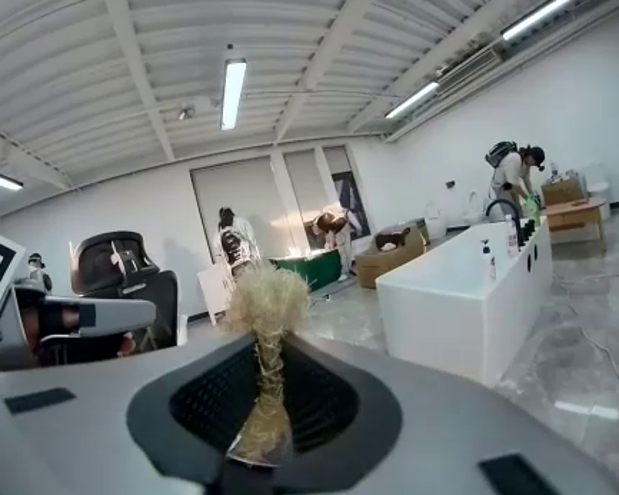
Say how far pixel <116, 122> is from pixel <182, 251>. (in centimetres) 217.7 centimetres
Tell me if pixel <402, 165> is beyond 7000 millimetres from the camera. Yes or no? no
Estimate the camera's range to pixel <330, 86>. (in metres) 2.752 metres
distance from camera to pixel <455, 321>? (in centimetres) 93.0 centimetres
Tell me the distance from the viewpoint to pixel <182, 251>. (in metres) 3.185 metres
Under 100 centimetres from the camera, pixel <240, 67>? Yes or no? no
